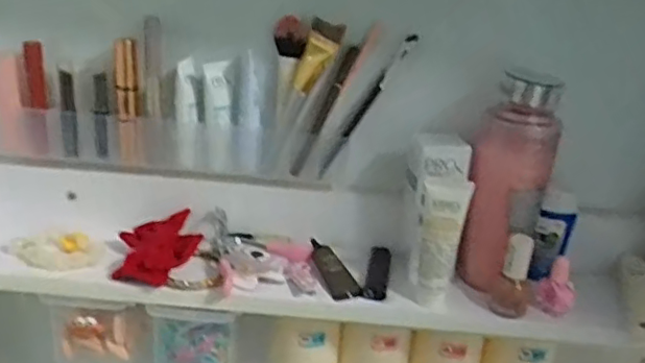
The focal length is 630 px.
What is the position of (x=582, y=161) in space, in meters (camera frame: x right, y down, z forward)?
(0.323, -0.025, 0.781)

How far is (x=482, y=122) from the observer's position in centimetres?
53.6

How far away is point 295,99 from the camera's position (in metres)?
0.55

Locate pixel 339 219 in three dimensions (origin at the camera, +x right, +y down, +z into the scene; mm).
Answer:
(16, 36, 597)

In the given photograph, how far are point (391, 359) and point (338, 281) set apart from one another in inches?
3.97

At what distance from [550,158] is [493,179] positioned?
4.9 centimetres

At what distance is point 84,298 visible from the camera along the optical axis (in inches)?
20.45

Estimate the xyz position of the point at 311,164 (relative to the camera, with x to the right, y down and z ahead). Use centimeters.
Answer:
(-1.0, -1.6, 57.4)

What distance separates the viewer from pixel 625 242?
1.959 ft

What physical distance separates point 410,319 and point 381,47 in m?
0.23

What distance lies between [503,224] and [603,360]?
0.16m

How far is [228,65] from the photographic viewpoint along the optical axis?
1.808ft

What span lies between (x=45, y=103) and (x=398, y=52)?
0.31 meters

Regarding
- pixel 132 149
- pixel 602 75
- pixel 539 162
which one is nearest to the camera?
pixel 539 162

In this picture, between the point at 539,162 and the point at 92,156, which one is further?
the point at 92,156

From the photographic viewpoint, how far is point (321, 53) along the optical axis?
534mm

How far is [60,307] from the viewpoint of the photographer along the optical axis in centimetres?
52.9

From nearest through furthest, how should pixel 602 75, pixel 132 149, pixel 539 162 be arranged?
pixel 539 162, pixel 132 149, pixel 602 75

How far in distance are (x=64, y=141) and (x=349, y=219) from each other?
27.0cm

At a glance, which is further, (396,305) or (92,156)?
(92,156)

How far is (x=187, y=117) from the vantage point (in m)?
0.55

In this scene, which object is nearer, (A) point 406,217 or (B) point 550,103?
(B) point 550,103

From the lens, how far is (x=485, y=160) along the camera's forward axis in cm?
52.8
